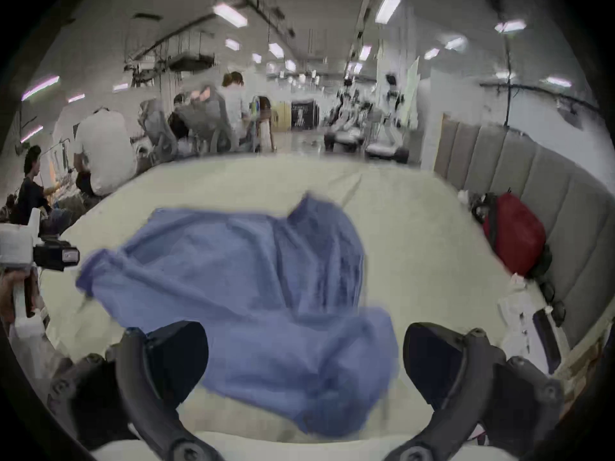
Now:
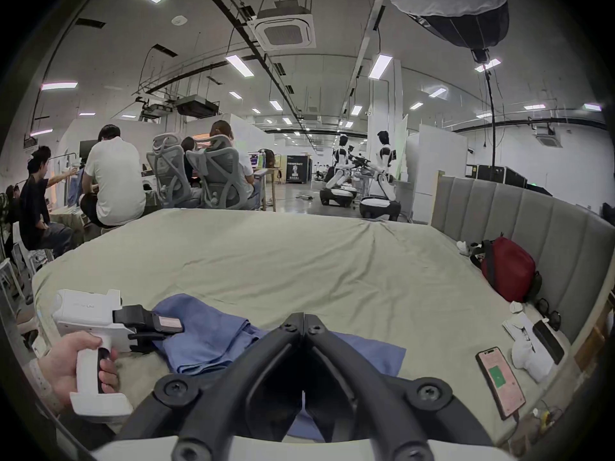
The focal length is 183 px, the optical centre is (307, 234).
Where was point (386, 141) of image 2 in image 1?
[393, 85]
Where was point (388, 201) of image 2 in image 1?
[395, 147]
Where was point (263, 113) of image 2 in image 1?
[264, 60]
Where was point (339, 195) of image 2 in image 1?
[343, 140]
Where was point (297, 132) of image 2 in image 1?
[302, 77]
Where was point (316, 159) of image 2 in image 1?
[324, 104]
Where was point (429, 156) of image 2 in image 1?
[440, 104]
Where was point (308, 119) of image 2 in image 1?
[313, 62]
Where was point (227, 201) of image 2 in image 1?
[218, 148]
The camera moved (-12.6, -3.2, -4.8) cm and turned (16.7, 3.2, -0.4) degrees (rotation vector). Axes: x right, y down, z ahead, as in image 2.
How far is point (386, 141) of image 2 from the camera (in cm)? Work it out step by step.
In image 1: (393, 85)
Lens distortion: too large to triangulate
Depth by eye ≈ 264.6 cm
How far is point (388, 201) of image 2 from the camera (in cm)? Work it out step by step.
In image 1: (395, 147)
Lens distortion: too large to triangulate
Depth by eye ≈ 285.6 cm
